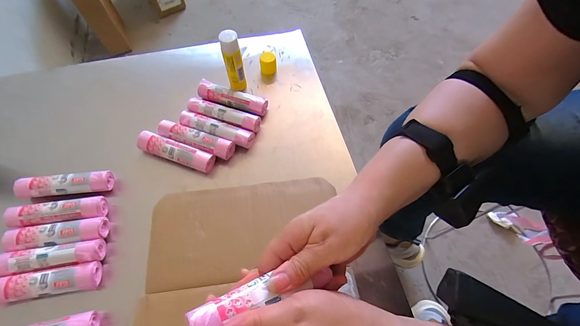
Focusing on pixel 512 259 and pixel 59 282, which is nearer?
pixel 59 282

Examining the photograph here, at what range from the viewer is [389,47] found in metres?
1.285

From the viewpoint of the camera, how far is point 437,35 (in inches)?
55.30

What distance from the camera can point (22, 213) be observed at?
0.376m

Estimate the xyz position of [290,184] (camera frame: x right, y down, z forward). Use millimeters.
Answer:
(1, 32, 417)

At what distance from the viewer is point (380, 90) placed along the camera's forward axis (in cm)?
115.7

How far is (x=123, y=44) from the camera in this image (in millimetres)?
1239

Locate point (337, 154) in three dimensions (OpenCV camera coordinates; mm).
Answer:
(74, -14, 444)

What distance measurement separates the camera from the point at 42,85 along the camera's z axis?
1.724 feet

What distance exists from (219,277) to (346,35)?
128.8 cm

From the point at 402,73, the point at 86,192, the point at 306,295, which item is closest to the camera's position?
the point at 306,295

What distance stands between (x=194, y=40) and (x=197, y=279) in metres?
1.277

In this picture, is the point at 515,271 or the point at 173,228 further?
the point at 515,271

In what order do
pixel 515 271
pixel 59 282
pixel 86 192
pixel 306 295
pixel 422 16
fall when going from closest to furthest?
pixel 306 295 < pixel 59 282 < pixel 86 192 < pixel 515 271 < pixel 422 16

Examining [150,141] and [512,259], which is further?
[512,259]

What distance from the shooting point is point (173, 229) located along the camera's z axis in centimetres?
37.9

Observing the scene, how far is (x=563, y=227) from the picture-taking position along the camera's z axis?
421 millimetres

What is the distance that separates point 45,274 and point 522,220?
0.791m

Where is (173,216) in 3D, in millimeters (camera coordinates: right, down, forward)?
(-161, 73, 387)

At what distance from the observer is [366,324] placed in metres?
0.207

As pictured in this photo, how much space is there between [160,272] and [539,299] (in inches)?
39.12

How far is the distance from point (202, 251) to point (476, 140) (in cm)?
34.7

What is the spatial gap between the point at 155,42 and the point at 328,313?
139.9 cm
